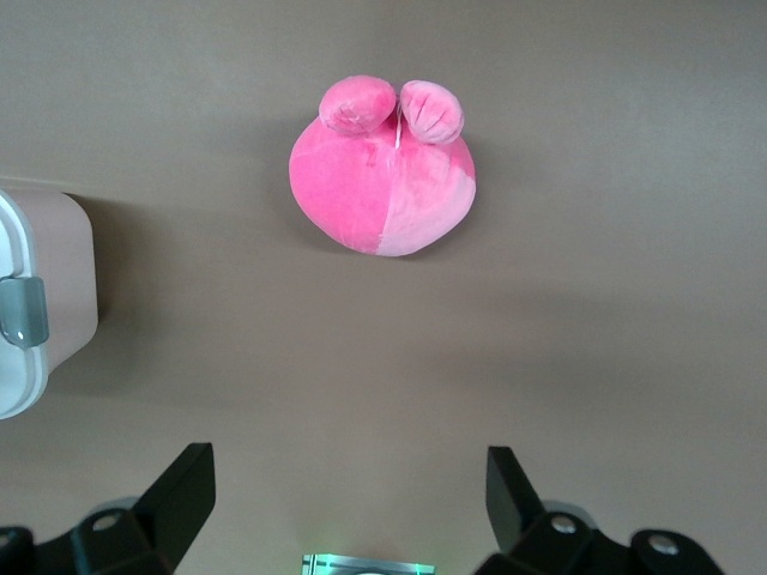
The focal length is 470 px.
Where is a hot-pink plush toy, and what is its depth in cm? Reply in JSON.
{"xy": [381, 167], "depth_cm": 39.1}
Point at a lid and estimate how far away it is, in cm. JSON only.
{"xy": [22, 290], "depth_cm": 40.0}
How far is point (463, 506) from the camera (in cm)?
64.3
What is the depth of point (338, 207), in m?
0.426
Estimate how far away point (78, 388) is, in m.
0.600
